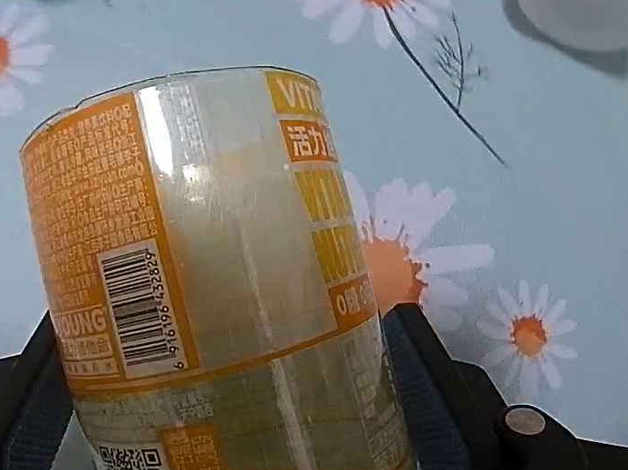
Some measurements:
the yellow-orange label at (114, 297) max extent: 3.8 cm.
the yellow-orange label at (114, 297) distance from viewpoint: 7.3 cm.
